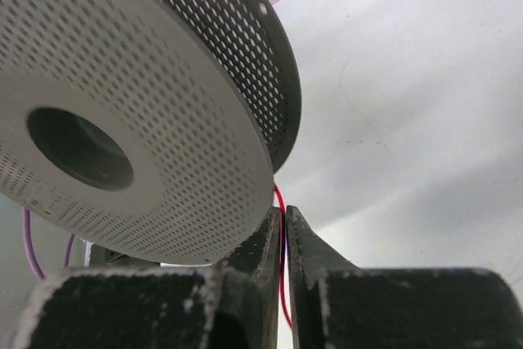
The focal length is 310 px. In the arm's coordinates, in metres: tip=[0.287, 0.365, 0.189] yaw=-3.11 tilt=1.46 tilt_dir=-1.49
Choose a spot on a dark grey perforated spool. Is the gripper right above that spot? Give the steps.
Dark grey perforated spool: pixel (235, 25)
Going straight down, the gripper lands at: (283, 211)
Offset right in the image ~ -0.002 m
Offset up in the image ~ 0.076 m
Image right, in the arm's axes = (cos(yaw), sin(yaw)) = (cos(-3.11), sin(-3.11)) = (-1.000, -0.032)
Image up, in the arm's axes = (-sin(yaw), cos(yaw)) = (0.032, -1.000)
Move = offset right * image right + offset up * image up = -0.002 * (-1.000, -0.032) + 0.076 * (0.032, -1.000) = (0.004, -0.076) m
Target = tip + move = (0.287, 0.365) + (0.004, -0.076) = (0.291, 0.289) m
Distance to move = sqrt(0.004**2 + (-0.076)**2) = 0.076 m
Lined up (within 0.02 m)? 0.076 >= 0.02, so no
